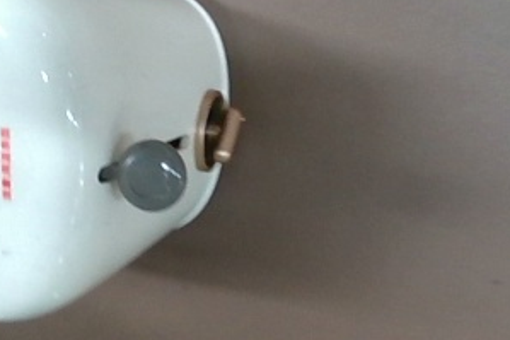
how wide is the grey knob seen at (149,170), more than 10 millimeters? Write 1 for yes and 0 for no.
1
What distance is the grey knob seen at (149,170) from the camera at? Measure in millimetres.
219
